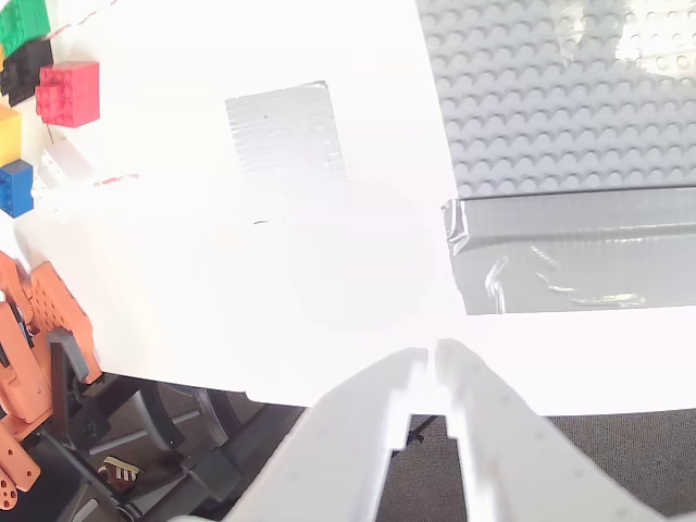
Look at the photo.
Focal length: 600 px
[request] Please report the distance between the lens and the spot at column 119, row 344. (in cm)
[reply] 34.1 cm
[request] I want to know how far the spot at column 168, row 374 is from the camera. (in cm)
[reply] 33.2 cm
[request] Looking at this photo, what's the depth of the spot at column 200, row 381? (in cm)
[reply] 32.0 cm
